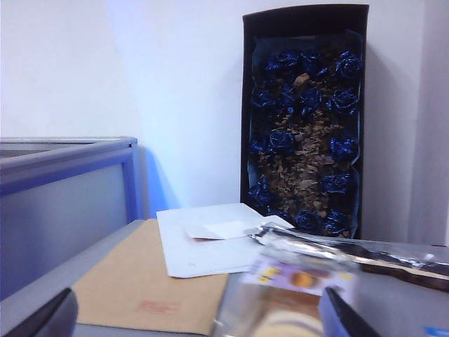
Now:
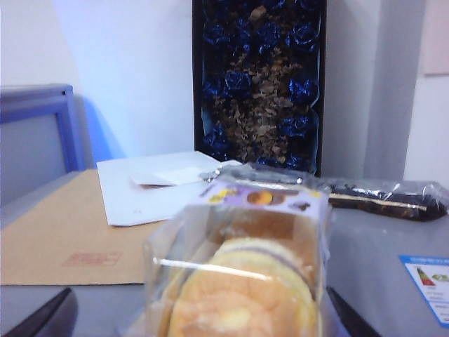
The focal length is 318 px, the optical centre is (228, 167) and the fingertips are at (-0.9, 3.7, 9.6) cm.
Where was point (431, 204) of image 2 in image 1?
out of view
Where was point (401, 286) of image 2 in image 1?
out of view
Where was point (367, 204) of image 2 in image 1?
[400, 272]
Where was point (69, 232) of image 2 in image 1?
[137, 281]
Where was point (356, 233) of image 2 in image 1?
[386, 301]
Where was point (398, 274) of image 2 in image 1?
out of view
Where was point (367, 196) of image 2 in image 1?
[400, 263]
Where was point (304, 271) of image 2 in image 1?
out of view
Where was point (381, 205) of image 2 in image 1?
[412, 274]
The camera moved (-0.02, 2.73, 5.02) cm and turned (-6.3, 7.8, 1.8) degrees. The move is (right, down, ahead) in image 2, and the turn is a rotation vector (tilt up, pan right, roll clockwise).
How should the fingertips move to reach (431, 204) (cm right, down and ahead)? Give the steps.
In image 1: out of view, so can't triangulate
Estimated depth ≈ 26.8 cm
Right of the camera = (x − centre x) × depth ÷ focal length = (431 − 228) × 26.8 ÷ 318 = 17.1 cm
Down from the camera = (y − centre y) × depth ÷ focal length = (204 − 167) × 26.8 ÷ 318 = 3.1 cm
From the fingertips = (right, down, depth) − fingertips = (17.1, 3.1, 26.8) − (-0.9, 3.7, 9.6) = (18.0, -0.6, 17.2) cm
Between the fingers? no
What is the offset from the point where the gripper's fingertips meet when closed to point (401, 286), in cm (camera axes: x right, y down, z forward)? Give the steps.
In image 1: out of view, so can't triangulate
Estimated depth ≈ 18.9 cm
Right of the camera = (x − centre x) × depth ÷ focal length = (401 − 228) × 18.9 ÷ 318 = 10.3 cm
Down from the camera = (y − centre y) × depth ÷ focal length = (286 − 167) × 18.9 ÷ 318 = 7.1 cm
From the fingertips = (right, down, depth) − fingertips = (10.3, 7.1, 18.9) − (-0.9, 3.7, 9.6) = (11.2, 3.4, 9.3) cm
Between the fingers? no
